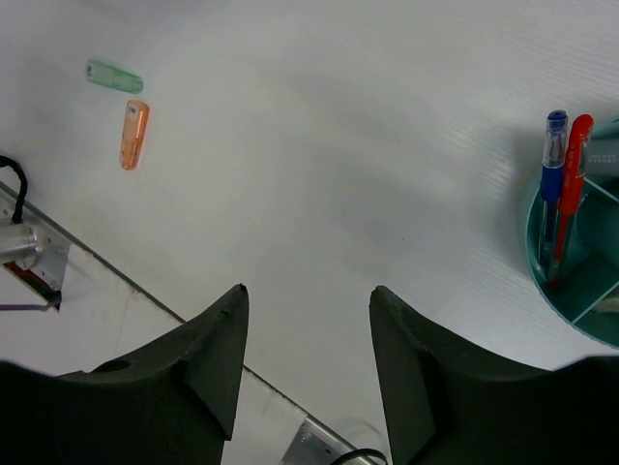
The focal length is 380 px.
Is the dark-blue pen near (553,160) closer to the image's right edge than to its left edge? Yes.
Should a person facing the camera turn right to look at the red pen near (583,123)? No.
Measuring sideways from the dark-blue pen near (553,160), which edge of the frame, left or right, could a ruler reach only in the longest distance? Left.
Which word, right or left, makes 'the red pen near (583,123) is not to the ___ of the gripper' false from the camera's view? Right.
